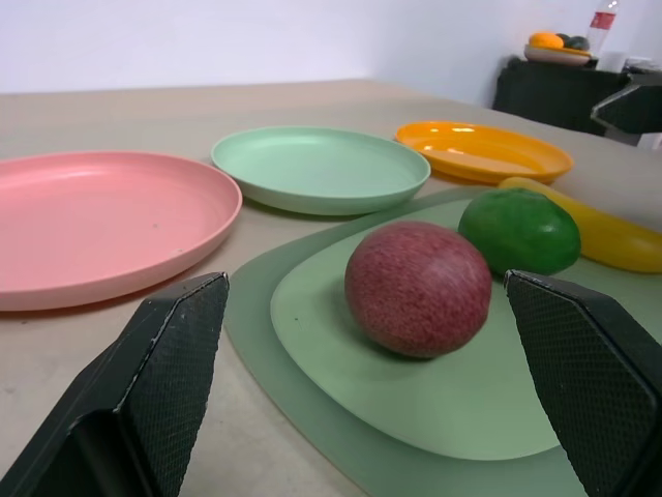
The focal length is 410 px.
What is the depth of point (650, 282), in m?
0.26
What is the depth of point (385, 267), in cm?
15.8
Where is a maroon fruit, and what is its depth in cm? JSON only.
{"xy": [417, 280], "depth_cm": 15.2}
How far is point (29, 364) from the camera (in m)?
0.17
